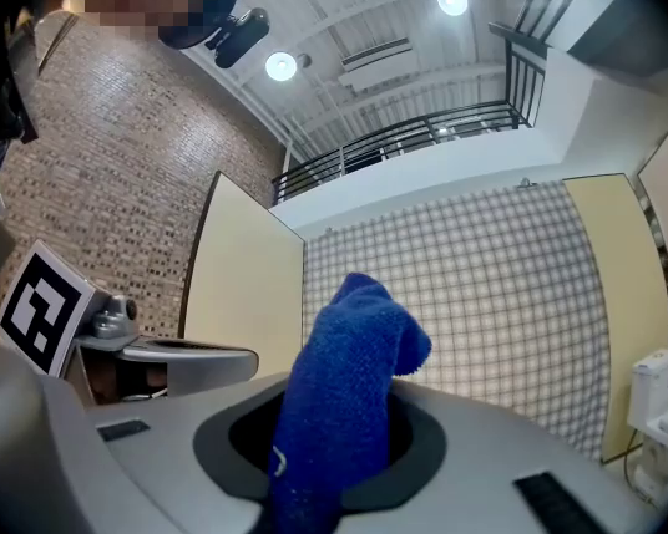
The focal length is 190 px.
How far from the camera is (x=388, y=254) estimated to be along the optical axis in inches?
43.13

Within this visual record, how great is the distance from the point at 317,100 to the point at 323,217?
118.99 inches

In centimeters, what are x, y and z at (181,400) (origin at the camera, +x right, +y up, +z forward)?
(-5.9, -5.1, 5.0)

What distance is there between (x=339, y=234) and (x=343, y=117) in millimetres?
3151

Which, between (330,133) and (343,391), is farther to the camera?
(330,133)

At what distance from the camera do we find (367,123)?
3.153m

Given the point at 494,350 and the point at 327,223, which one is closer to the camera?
the point at 494,350

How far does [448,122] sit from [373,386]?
114.77 inches

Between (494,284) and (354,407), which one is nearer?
(354,407)

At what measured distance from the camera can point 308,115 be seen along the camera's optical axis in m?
2.980

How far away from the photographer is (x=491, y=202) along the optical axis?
2.822ft

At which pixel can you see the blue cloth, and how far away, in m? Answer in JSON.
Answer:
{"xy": [333, 416], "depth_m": 0.061}

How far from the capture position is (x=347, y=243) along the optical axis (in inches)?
49.22

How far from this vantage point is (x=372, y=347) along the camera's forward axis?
0.248 feet

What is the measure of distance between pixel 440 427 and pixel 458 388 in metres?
1.056

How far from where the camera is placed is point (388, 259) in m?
1.088

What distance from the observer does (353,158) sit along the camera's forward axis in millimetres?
2433

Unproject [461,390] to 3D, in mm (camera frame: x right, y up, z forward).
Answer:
(636, -601, 723)
